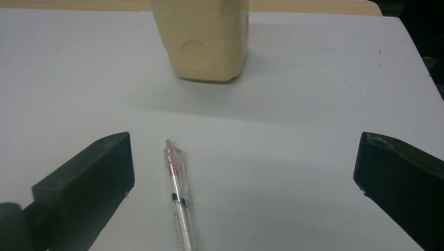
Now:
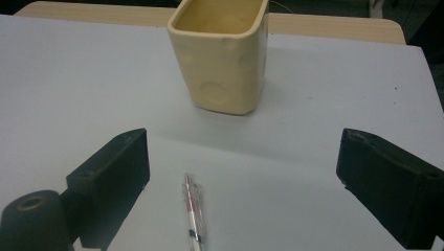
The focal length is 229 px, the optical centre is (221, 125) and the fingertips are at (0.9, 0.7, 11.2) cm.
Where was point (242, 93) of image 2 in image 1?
[225, 53]
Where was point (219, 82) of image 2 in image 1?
[200, 39]
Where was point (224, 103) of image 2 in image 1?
[207, 66]
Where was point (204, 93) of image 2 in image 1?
[186, 56]
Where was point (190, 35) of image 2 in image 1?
out of view
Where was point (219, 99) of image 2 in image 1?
[201, 63]
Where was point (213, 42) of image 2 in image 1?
out of view
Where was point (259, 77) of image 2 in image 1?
[242, 38]
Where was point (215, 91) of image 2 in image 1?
[196, 52]
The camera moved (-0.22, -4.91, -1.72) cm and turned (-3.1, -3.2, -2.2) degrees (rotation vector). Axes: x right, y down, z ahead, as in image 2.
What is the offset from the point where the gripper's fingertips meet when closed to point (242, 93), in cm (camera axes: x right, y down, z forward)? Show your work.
Same point in image 1: (225, 53)
Lens distortion: small
With the camera's turn undone = (225, 53) rotated by (3.1, 3.2, 2.2) degrees = (241, 39)
Disparity in y = 39 - 93 = -54 px
Pixels from centre = 39 - 125 = -86 px
Depth = (focal length * move down - pixels from centre * move ahead) / disparity = (229 * (-4.91) - (-86) * (-1.72)) / (-54) = (-1124.39 - 147.92) / (-54) = -1272.31 / (-54) = 23.6 cm
Right of the camera = (x - centre x) * depth / focal length = (242 - 221) * 23.6 / 229 = 2.2 cm
Down from the camera = (y - centre y) * depth / focal length = (93 - 125) * 23.6 / 229 = -3.3 cm
From the fingertips = (right, down, depth) - fingertips = (2.2, -3.3, 23.6) - (0.9, 0.7, 11.2) = (1.3, -4.0, 12.4) cm
Would closing now pinch that exact spot? no
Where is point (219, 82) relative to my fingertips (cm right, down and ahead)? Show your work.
Same point in image 1: (200, 39)
Lens distortion: small
With the camera's turn undone = (200, 39) rotated by (3.1, 3.2, 2.2) degrees = (216, 24)
Disparity in y = 24 - 82 = -58 px
Pixels from centre = 24 - 125 = -101 px
Depth = (focal length * move down - pixels from centre * move ahead) / disparity = (229 * (-4.91) - (-101) * (-1.72)) / (-58) = (-1124.39 - 173.72) / (-58) = -1298.11 / (-58) = 22.4 cm
Right of the camera = (x - centre x) * depth / focal length = (219 - 221) * 22.4 / 229 = -0.2 cm
Down from the camera = (y - centre y) * depth / focal length = (82 - 125) * 22.4 / 229 = -4.2 cm
From the fingertips = (right, down, depth) - fingertips = (-0.2, -4.2, 22.4) - (0.9, 0.7, 11.2) = (-1.1, -4.9, 11.2) cm
Would closing now pinch that exact spot? no
